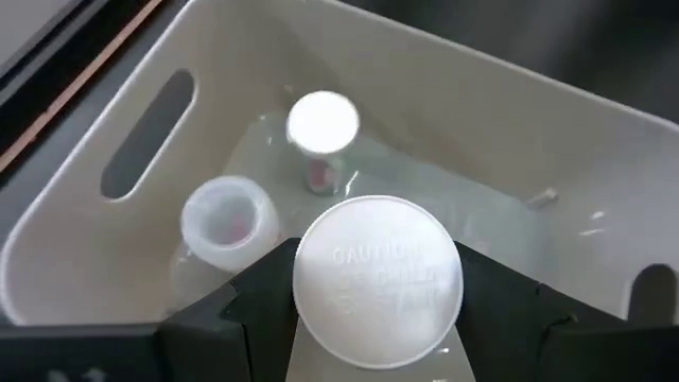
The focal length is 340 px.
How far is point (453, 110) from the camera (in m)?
0.146
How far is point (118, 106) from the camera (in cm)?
11.7
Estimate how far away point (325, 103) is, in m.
0.132
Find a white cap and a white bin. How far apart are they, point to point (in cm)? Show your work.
White cap: pixel (324, 118), depth ≈ 13.1 cm
White bin: pixel (517, 132), depth ≈ 14.0 cm
Difference in the image plane ≈ 7.9 cm
Depth difference = 14.0 − 13.1 = 0.9 cm
Total distance = √(difference in the image plane² + depth difference²) = √(7.9² + 0.9²) = 8.0 cm
